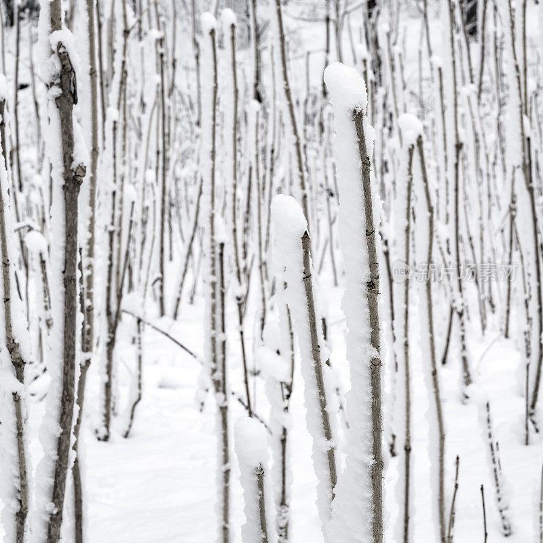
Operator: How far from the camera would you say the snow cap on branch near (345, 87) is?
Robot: 114.5 cm
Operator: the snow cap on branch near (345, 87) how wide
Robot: 5.3 cm
